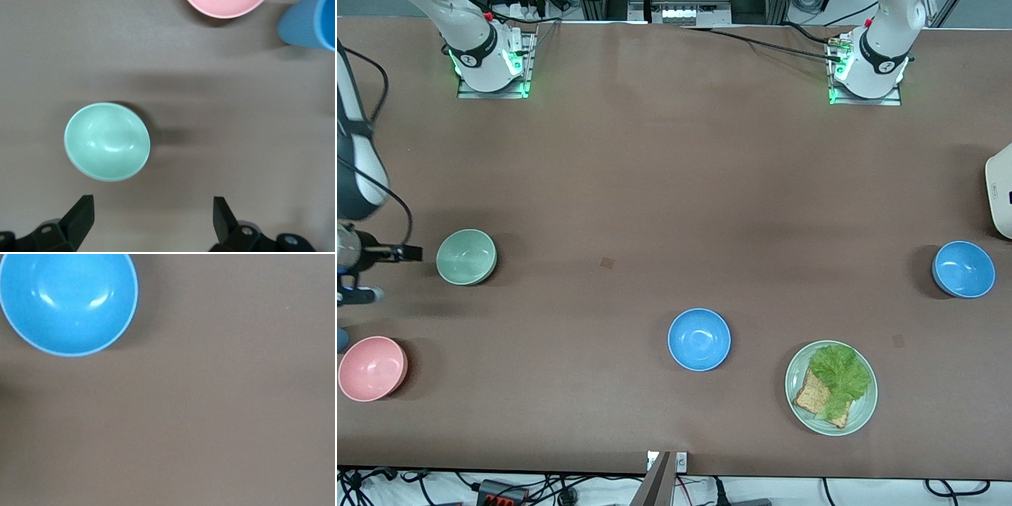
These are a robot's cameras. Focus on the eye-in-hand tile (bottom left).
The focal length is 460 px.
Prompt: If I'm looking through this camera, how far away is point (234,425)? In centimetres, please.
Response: 55.9 centimetres.

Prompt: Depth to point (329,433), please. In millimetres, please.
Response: 572 millimetres.

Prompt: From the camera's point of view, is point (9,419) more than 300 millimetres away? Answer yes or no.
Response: Yes.

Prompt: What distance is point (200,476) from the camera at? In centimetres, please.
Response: 58.1 centimetres.

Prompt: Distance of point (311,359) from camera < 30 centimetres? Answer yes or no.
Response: No.

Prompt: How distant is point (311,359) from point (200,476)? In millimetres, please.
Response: 199 millimetres.

